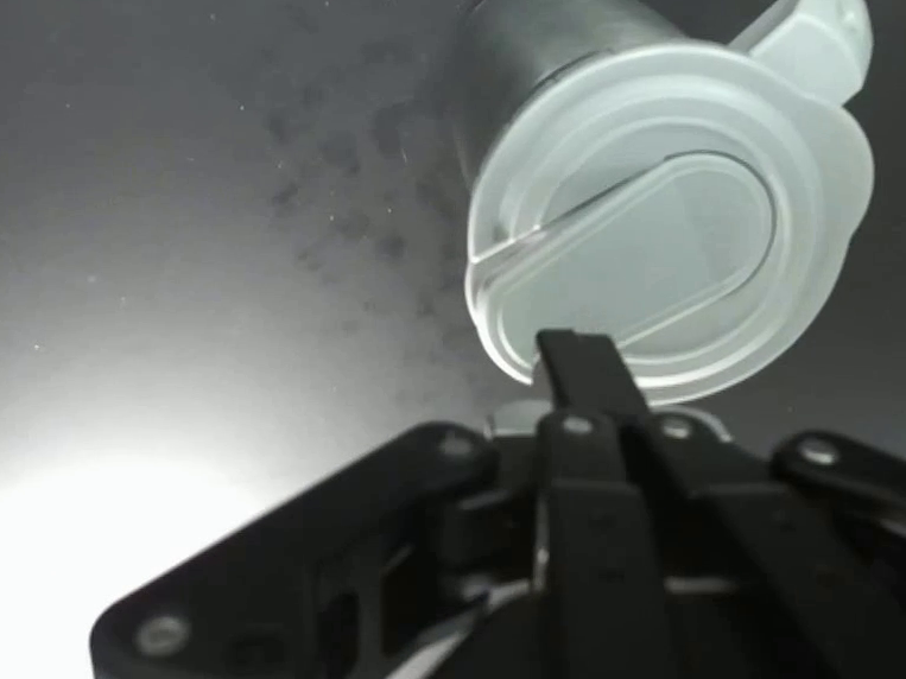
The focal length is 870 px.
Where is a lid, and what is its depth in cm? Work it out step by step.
Location: (672, 182)
Endpoints: (468, 299), (866, 140)
Span in pixels = √((866 − 468)² + (299 − 140)²) = 429 px
Actual span ≈ 9.4 cm
Depth = focal length × actual span ÷ span in pixels = 870 × 9.4 ÷ 429 = 19.1 cm
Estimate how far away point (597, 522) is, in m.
0.10
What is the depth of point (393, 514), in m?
0.10
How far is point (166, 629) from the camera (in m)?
0.09
